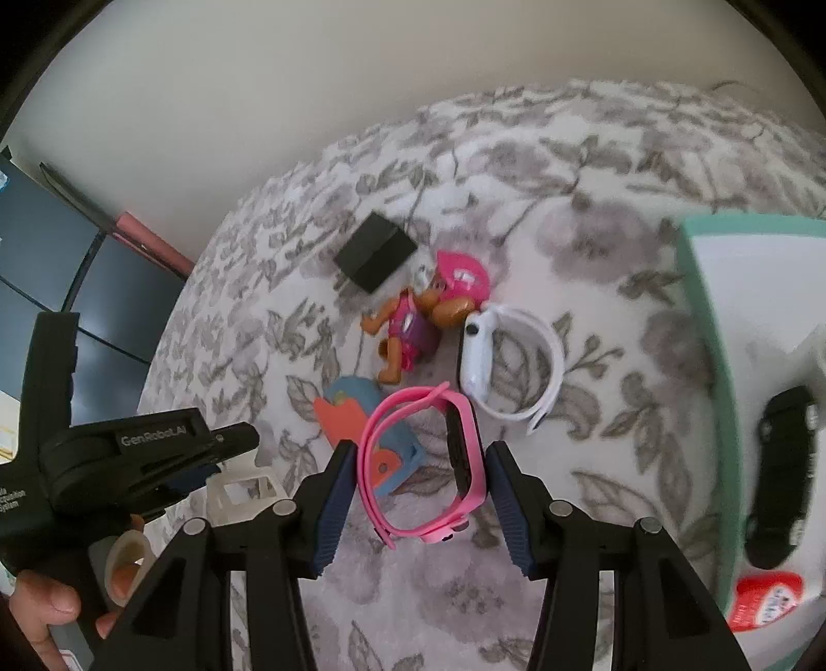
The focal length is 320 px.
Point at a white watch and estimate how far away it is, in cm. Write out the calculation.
Location: (480, 324)
Endpoints: (461, 339), (560, 388)
Size in pixels = √((560 − 461)² + (388 − 339)²) = 110 px
True size ≈ 4.8 cm
Distance = focal length × true size / size in pixels = 320 × 4.8 / 110 = 14.0 cm
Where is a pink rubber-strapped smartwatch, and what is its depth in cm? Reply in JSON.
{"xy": [463, 432], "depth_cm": 11.6}
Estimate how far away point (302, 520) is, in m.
0.072
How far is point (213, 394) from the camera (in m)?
0.302
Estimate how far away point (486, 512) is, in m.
0.136
